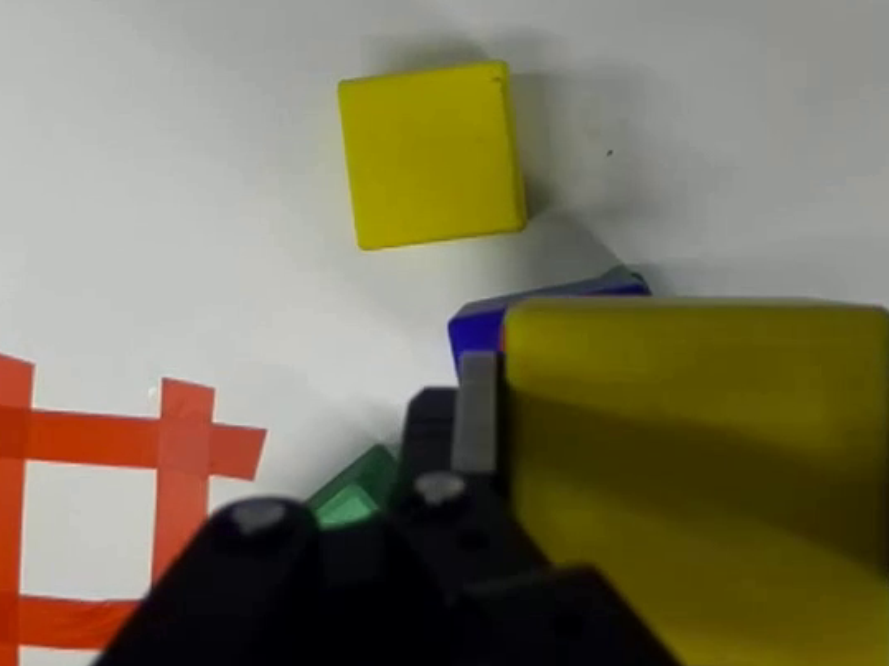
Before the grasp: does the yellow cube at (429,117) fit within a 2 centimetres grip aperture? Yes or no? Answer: No
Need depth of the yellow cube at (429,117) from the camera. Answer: That's 321 millimetres.
